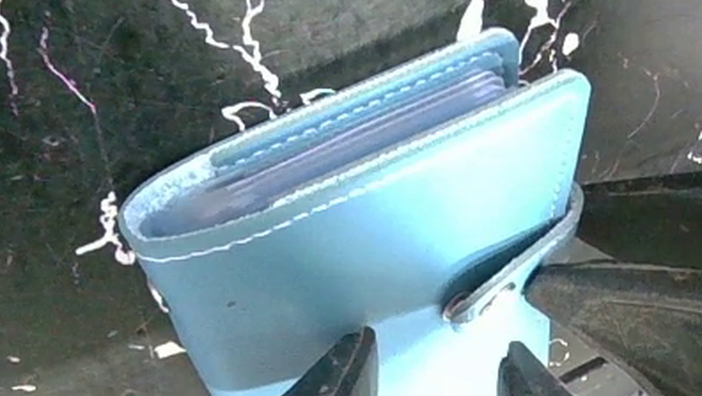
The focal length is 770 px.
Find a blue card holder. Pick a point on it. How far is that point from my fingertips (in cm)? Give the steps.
Where the fingertips would meet: pixel (431, 344), depth ≈ 14.9 cm
Blue card holder: pixel (376, 213), depth ≈ 12.4 cm
Forward = object depth - fingertip depth = 12.4 - 14.9 = -2.5 cm
Right of the fingertips ≈ -0.8 cm
Down from the fingertips ≈ -2.4 cm
Distance = √(forward² + right² + down²) = √((-2.5)² + (-0.8)² + (-2.4)²) = 3.6 cm
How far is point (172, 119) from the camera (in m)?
0.113
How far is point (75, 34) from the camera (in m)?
0.096
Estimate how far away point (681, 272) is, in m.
0.145
